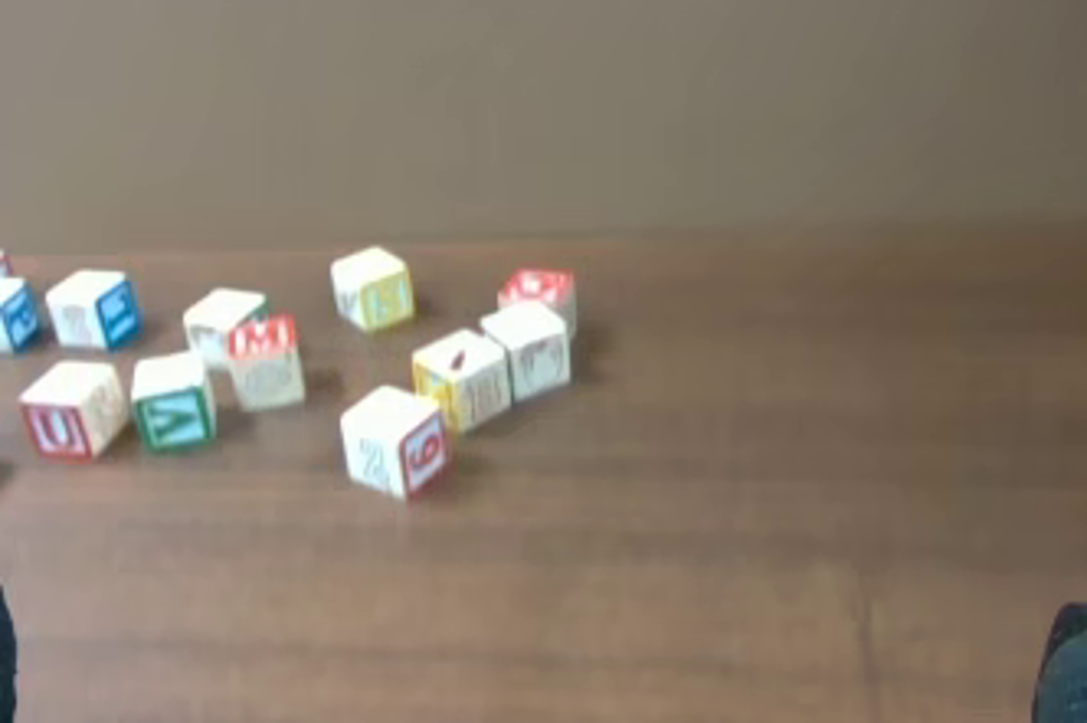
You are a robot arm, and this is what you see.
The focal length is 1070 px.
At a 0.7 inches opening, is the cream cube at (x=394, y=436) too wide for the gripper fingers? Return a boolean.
true

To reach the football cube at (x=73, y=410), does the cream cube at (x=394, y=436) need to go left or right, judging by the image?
left

